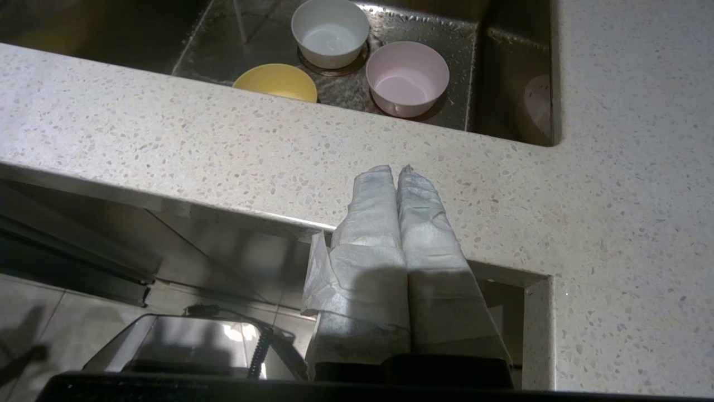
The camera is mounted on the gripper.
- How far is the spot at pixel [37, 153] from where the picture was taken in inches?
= 10.0
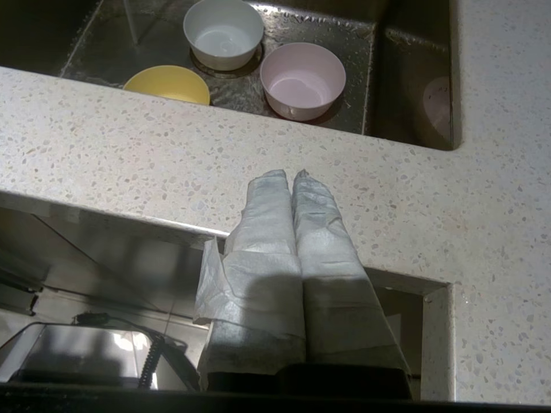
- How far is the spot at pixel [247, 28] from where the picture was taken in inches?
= 23.9
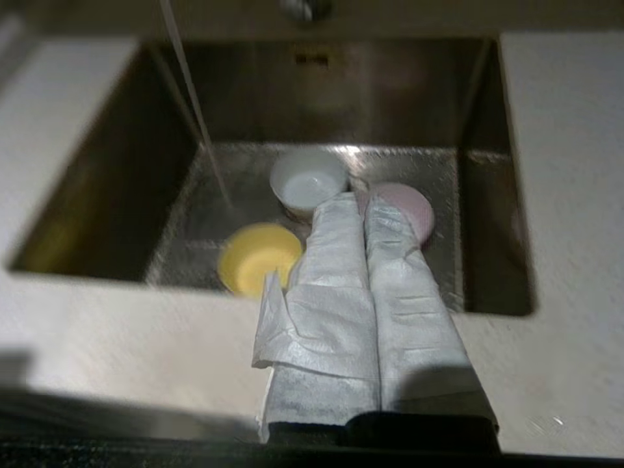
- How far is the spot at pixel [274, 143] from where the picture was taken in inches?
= 30.1
